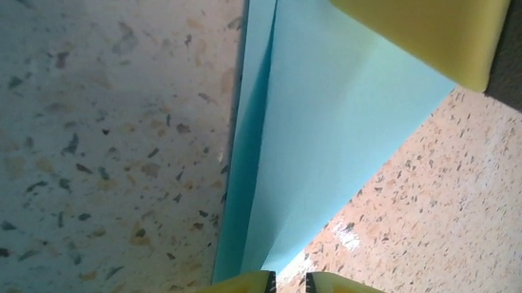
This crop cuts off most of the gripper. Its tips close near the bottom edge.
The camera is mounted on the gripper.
> image from the wrist: is it up or down to get on the thin pale cyan-blue paper sheet at (344, 95)
Tell me briefly.
Move the hand up.
> How far is the thin pale cyan-blue paper sheet at (344, 95) displaced sideways from the gripper fingers? Tell me briefly.
For the thin pale cyan-blue paper sheet at (344, 95): 1.4cm right.
> Going 4cm along the direction the fingers point: short of the thin pale cyan-blue paper sheet at (344, 95) still?
No
